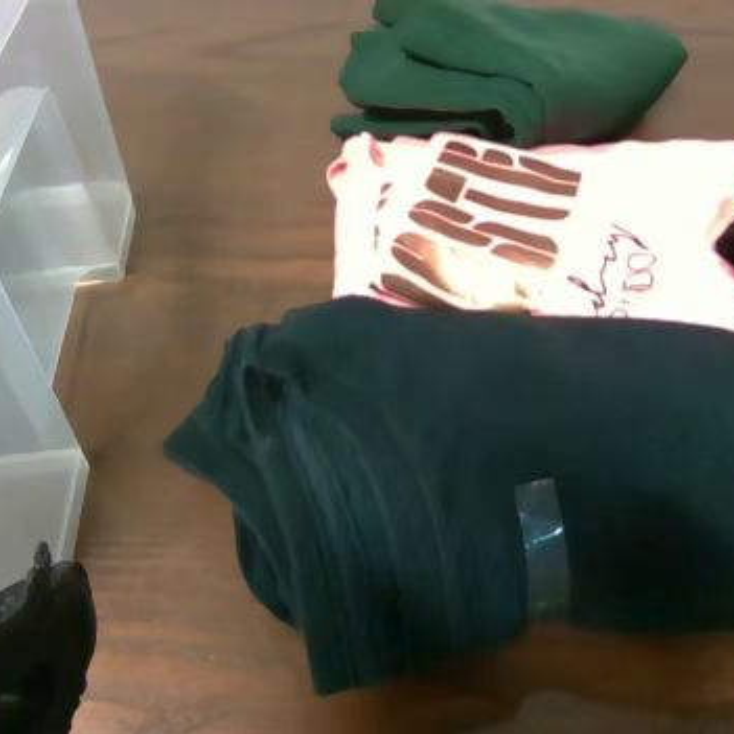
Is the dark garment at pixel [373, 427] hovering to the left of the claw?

Yes.

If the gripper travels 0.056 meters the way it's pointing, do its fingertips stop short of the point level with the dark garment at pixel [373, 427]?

Yes.

